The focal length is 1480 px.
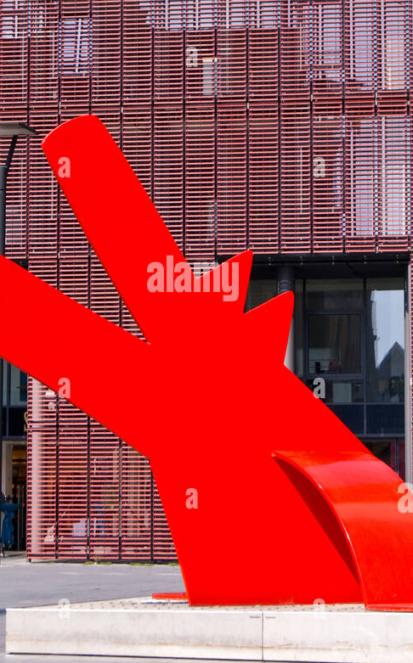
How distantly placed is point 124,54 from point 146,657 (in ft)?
65.9

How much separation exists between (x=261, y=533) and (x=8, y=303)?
3305 mm

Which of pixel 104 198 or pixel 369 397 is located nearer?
pixel 104 198

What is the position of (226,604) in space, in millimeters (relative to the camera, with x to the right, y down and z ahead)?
(197, 2700, 14714)

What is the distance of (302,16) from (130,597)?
15.2 meters

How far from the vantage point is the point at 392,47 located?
30922 mm

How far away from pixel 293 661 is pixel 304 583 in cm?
107

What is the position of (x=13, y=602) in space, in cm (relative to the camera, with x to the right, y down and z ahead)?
(-270, 379, 2076)

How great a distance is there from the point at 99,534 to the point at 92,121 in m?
17.8

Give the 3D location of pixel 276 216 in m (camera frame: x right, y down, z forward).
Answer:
(1.48, -2.42, 31.23)

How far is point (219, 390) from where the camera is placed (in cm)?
1448

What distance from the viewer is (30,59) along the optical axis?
32.3 meters

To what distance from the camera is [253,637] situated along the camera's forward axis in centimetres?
1384

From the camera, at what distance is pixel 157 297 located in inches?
570

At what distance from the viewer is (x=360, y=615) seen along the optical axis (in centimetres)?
1358

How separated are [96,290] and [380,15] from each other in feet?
27.3

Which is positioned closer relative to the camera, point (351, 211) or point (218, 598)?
point (218, 598)

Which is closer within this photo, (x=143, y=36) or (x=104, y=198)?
(x=104, y=198)

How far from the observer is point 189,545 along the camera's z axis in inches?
568

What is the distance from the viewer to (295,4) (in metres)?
31.4

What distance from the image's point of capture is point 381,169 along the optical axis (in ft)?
101
